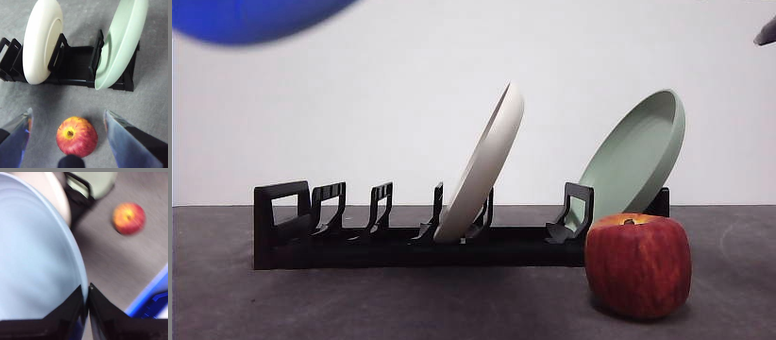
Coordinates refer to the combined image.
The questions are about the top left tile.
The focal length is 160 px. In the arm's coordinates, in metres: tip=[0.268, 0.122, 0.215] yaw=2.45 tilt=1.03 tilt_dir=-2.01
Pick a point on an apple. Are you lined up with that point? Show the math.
Apple: pixel (76, 136)
Going straight down, the gripper lands at: (111, 157)
Error right in the image ≈ -0.043 m
Error up in the image ≈ 0.027 m
Image right, in the arm's axes = (cos(yaw), sin(yaw)) = (cos(2.45), sin(2.45)) = (-0.770, 0.638)
Image up, in the arm's axes = (-sin(yaw), cos(yaw)) = (-0.638, -0.770)
Move = error right × image right + error up × image up = -0.043 × (-0.770, 0.638) + 0.027 × (-0.638, -0.770) = (0.016, -0.048) m
Goal = tip + move = (0.268, 0.122) + (0.016, -0.048) = (0.284, 0.074) m
Length of the move = √(0.016² + (-0.048)²) = 0.051 m
Lined up (within 0.02 m)? 0.051 ≥ 0.02, so no
